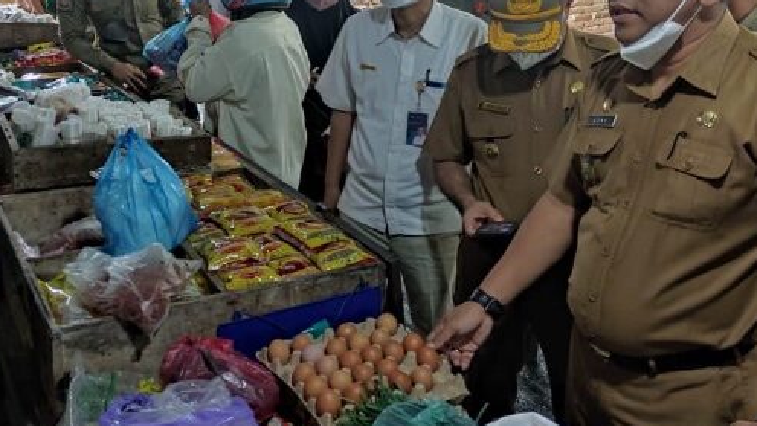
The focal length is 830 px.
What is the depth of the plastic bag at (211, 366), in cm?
222.7
